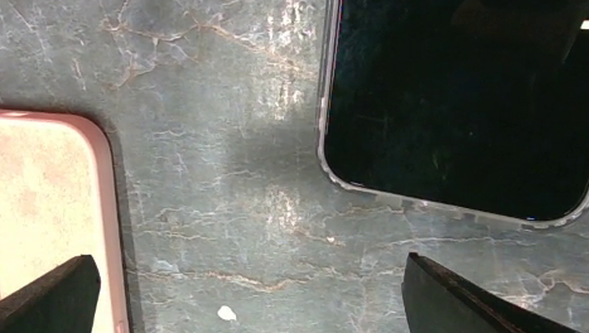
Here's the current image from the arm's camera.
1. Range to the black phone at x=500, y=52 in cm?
13.8 centimeters
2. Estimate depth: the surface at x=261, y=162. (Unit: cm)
17.9 centimeters
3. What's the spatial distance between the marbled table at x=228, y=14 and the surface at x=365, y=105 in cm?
5.1 centimeters
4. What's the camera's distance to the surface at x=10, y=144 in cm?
20.9 centimeters
